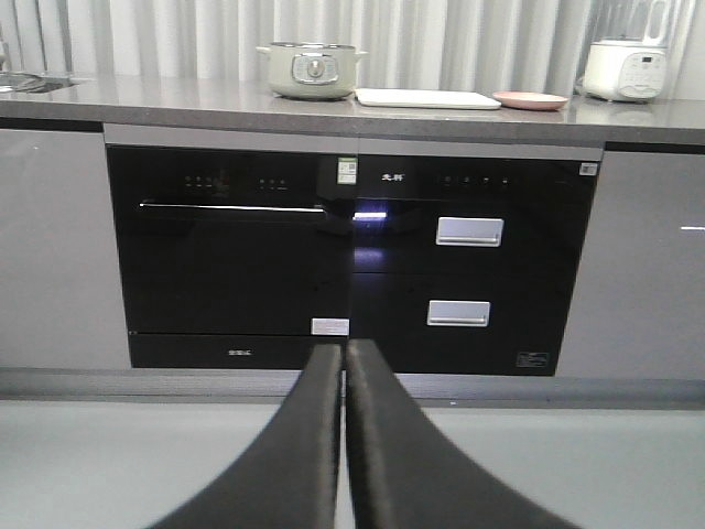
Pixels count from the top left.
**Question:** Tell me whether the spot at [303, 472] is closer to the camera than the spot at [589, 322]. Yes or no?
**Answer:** Yes.

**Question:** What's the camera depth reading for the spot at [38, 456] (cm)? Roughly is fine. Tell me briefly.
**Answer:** Depth: 131 cm.

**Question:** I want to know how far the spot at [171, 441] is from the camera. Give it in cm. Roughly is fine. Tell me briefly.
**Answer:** Approximately 142 cm.

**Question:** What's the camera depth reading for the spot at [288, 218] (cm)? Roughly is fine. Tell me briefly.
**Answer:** Around 133 cm.

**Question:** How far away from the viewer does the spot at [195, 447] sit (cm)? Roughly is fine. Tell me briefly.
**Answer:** About 140 cm.

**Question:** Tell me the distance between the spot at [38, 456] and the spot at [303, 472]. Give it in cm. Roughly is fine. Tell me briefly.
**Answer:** Around 151 cm, point to point.

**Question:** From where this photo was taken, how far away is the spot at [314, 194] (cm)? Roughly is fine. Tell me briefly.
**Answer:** It's roughly 130 cm from the lens.

